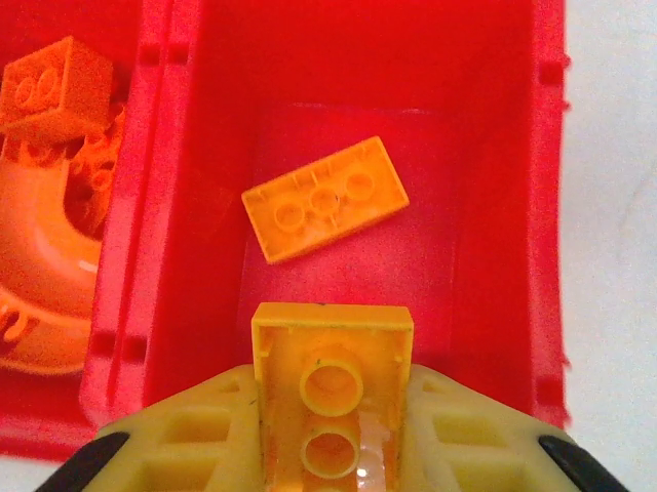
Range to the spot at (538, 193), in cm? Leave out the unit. 11.3
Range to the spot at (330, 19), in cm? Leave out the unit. 13.6
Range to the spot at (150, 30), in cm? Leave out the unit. 12.5
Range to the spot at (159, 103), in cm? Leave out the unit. 12.2
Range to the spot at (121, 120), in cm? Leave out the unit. 17.6
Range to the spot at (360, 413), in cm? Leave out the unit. 8.2
